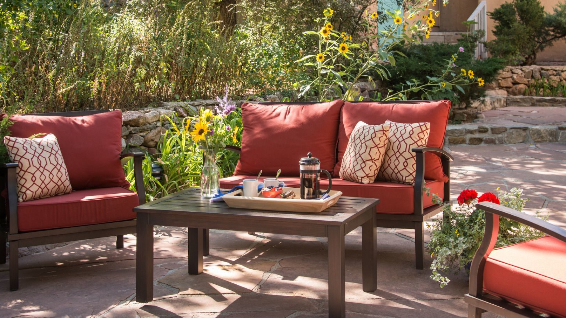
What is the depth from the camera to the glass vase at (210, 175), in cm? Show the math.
Opposite edges: (209, 149), (209, 198)
Real size across the view ≈ 27.6 cm
Size in the image = 198 - 149 = 49 px
Focal length ≈ 580 px
Depth = focal length * real size / size in the image = 580 * 27.6 / 49 = 326.7 cm
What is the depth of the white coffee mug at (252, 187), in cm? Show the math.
Opposite edges: (242, 182), (262, 182)
Real size across the view ≈ 10.5 cm
Size in the image = 262 - 242 = 20 px
Depth = focal length * real size / size in the image = 580 * 10.5 / 20 = 304.5 cm
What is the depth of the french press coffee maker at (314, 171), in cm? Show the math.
Opposite edges: (310, 152), (310, 199)
Real size across the view ≈ 23.9 cm
Size in the image = 199 - 152 = 47 px
Depth = focal length * real size / size in the image = 580 * 23.9 / 47 = 294.9 cm
